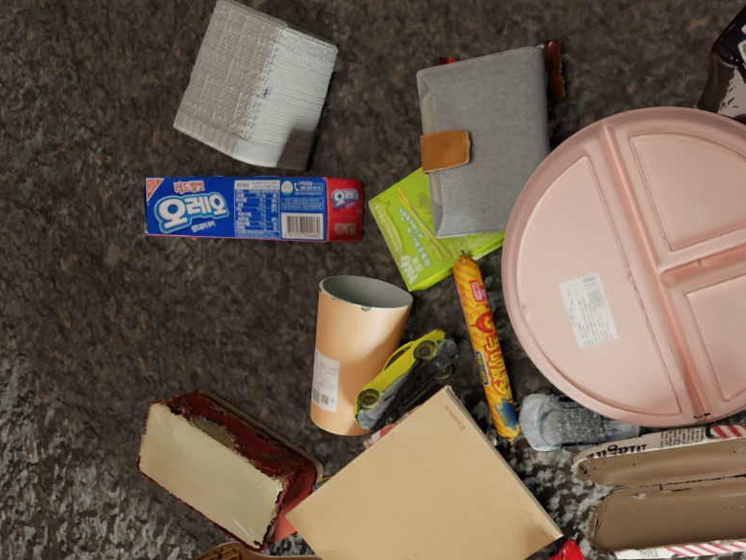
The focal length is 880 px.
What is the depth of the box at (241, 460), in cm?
82.5
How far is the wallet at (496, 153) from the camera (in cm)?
65.6
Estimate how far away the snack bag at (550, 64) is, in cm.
67.7
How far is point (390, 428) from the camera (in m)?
0.732
